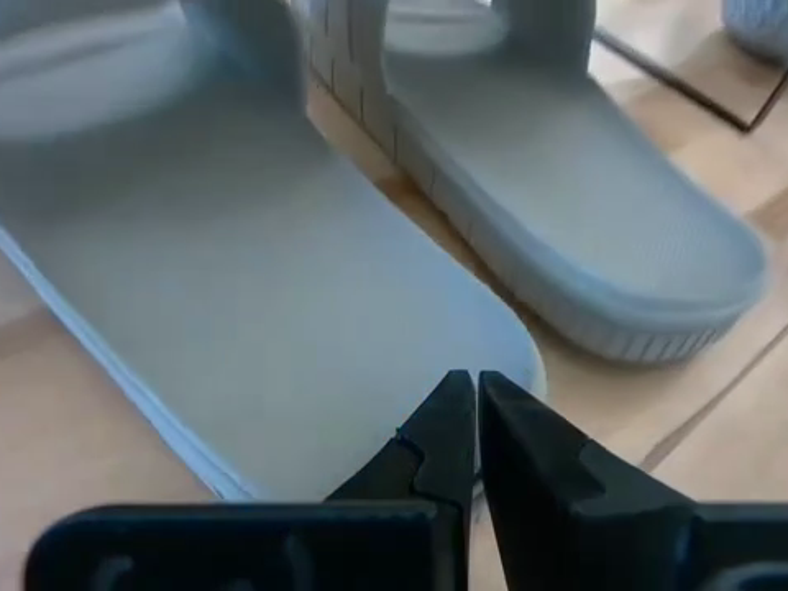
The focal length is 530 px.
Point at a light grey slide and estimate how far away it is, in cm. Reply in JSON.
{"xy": [274, 312], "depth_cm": 13.6}
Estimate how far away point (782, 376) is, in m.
0.178
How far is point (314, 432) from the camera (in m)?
0.118
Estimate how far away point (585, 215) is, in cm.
16.9
